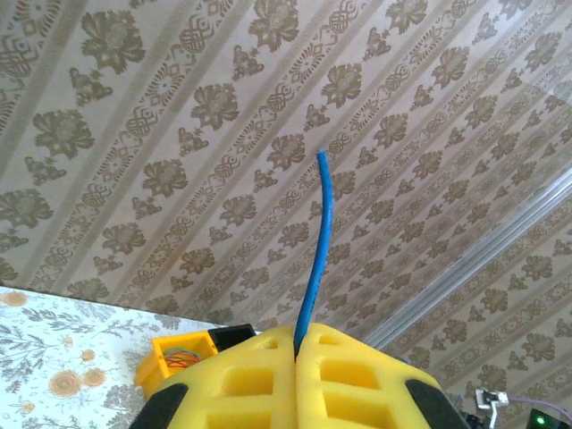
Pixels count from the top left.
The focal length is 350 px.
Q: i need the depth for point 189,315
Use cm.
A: 75.1
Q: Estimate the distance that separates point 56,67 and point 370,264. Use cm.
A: 72.7
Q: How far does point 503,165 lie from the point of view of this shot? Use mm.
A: 797
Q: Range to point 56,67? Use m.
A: 0.394
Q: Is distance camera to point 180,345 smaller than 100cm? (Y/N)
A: Y
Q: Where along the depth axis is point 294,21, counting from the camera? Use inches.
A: 17.6
